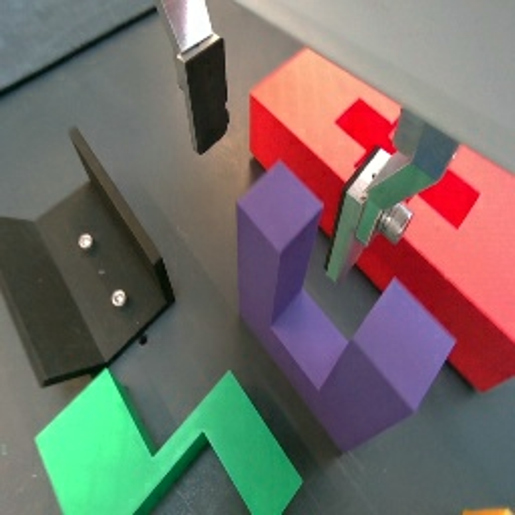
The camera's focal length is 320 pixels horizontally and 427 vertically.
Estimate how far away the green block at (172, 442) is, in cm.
17.5
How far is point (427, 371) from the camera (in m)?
0.119
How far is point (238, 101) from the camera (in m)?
0.328
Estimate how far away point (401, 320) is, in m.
0.127
